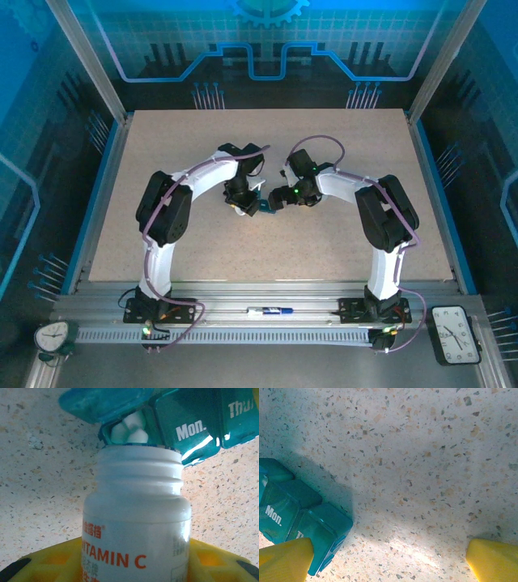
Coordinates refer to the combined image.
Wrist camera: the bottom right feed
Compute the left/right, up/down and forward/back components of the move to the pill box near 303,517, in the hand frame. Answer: Left 5.3 cm, up 1.3 cm, forward 0.9 cm.
